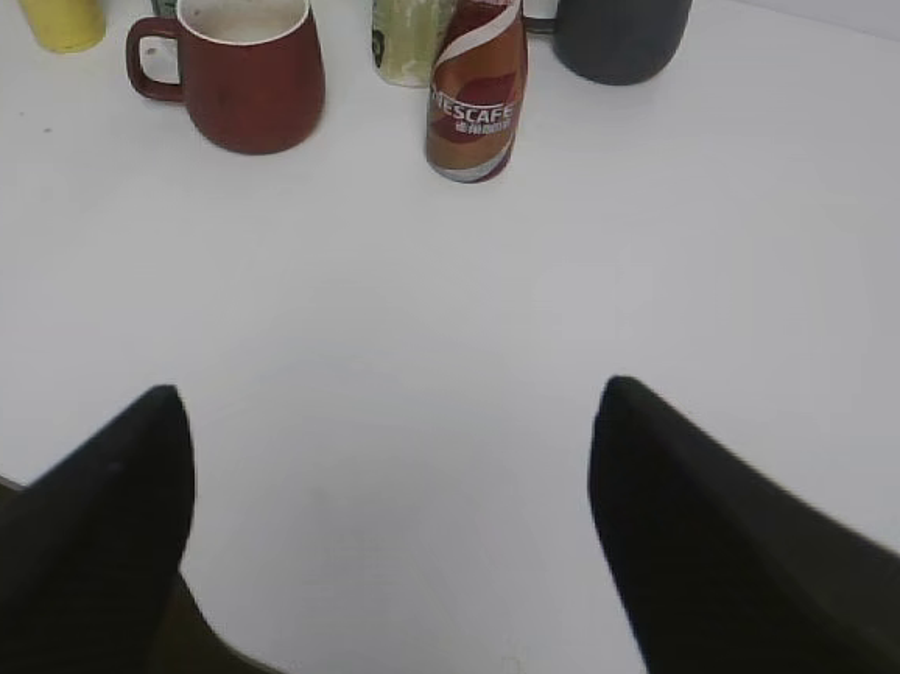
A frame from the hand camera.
- Hey, is the bottle at x=480, y=70 within 51 cm of your fingertips right now? Return a boolean.
= True
